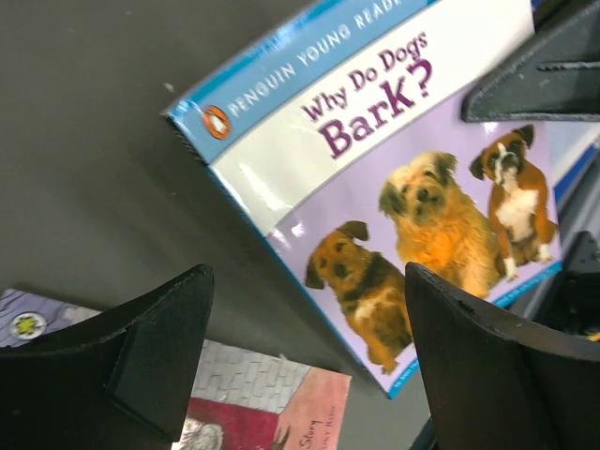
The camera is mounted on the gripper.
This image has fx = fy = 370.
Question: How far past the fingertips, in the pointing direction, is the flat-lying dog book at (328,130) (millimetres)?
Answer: about 47 millimetres

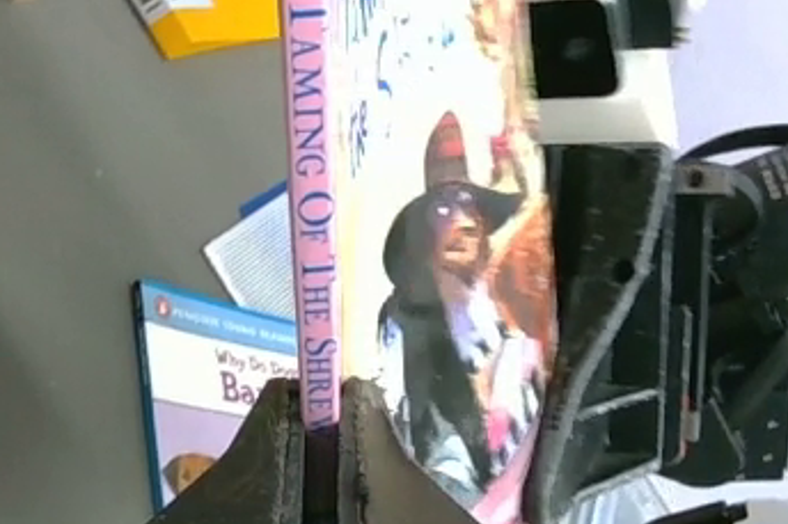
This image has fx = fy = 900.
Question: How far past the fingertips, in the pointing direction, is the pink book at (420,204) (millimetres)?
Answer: about 43 millimetres

